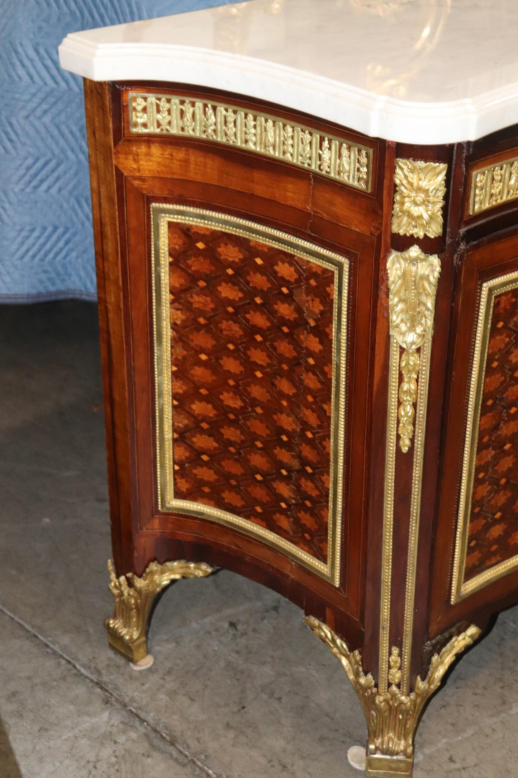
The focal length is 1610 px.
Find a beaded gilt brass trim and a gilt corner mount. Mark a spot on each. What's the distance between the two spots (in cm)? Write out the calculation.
Beaded gilt brass trim: pixel (413, 364), depth: about 205.5 cm
Gilt corner mount: pixel (418, 197), depth: about 195.1 cm
Gap across the image: about 20.0 cm
Depth gap = 205.5 - 195.1 = 10.4 cm
Straight-line distance = sqrt(gap across the image^2 + depth gap^2) = sqrt(20.0^2 + 10.4^2) = 22.5 cm
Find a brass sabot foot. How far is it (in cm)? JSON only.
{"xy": [142, 603], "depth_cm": 250.9}
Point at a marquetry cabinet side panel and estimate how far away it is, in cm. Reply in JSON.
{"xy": [291, 217], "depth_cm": 210.6}
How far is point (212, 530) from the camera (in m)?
2.434
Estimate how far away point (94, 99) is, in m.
2.192
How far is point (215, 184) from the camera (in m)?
2.170
